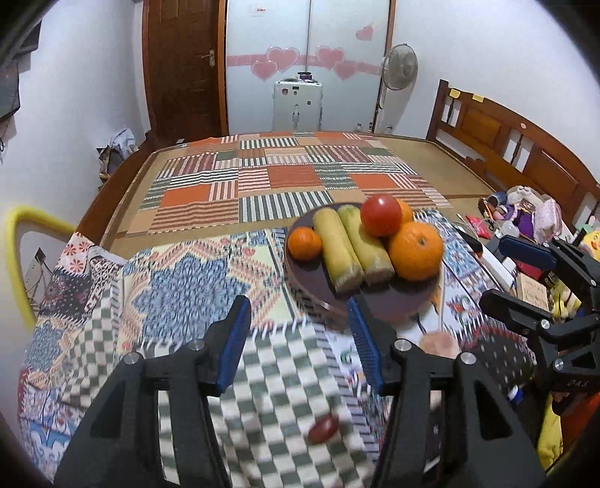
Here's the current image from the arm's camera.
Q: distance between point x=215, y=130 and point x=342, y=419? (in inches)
About 108.7 inches apart.
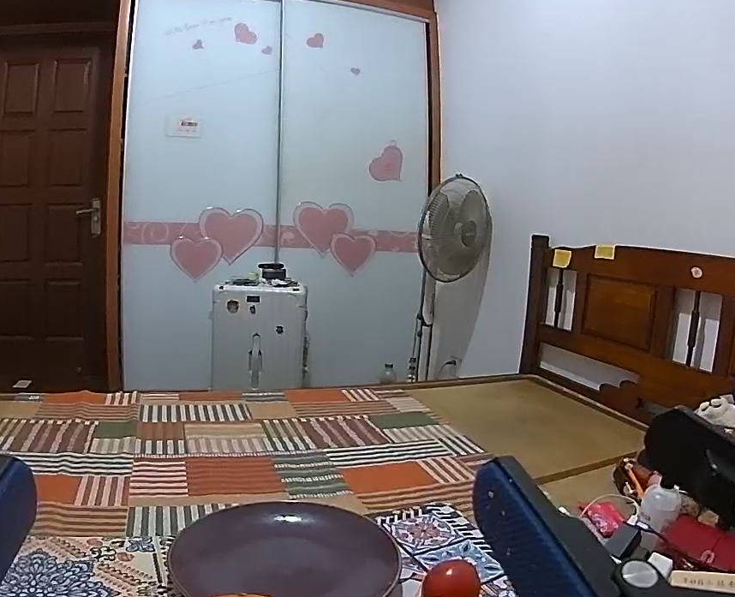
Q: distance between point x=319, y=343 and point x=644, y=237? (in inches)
About 60.4 inches apart.
